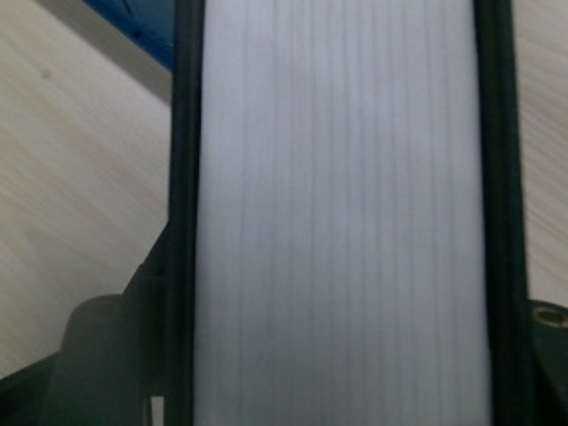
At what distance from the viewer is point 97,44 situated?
0.867 feet

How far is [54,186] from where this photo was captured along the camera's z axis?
253 millimetres

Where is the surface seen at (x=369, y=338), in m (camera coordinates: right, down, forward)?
(0.012, 0.018, 0.061)

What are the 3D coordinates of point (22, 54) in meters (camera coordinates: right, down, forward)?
(-0.165, -0.101, 0.261)

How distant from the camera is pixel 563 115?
0.901 feet

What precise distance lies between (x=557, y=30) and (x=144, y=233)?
28.9 cm

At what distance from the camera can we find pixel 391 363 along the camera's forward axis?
61 millimetres

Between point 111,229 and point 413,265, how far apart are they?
0.741 ft

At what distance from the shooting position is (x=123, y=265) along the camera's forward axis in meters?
0.250

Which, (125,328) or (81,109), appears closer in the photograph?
(125,328)

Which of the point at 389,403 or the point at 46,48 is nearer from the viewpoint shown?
the point at 389,403

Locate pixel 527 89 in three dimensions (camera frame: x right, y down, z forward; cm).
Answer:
(15.2, -7.7, 27.5)

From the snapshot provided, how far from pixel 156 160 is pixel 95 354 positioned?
0.681 ft

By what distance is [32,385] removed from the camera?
0.065 m

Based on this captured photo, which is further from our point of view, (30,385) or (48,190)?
(48,190)

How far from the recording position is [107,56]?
26.4cm

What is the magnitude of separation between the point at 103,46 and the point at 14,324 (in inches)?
7.01

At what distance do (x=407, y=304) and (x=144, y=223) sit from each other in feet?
0.712

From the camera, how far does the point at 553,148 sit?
0.892 ft

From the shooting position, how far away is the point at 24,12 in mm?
264

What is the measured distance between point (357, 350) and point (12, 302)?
25.2cm
